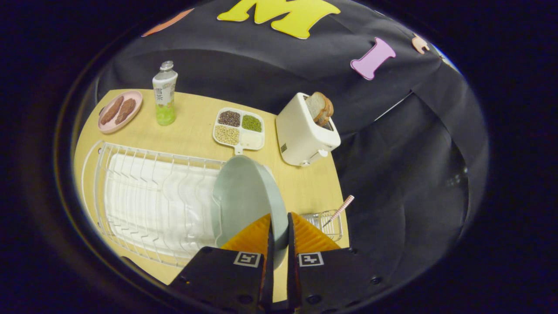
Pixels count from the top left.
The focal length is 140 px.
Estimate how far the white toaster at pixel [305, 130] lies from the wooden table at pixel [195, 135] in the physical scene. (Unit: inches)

~12.5 inches

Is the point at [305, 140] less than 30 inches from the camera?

yes

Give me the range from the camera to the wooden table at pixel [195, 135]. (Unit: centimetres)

Roughly 35.2 centimetres from the viewpoint.

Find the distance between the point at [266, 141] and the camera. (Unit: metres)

0.496 metres.

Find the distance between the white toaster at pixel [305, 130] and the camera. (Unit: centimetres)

Depth: 36.8 centimetres.

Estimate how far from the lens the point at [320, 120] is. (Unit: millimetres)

390 millimetres, roughly.

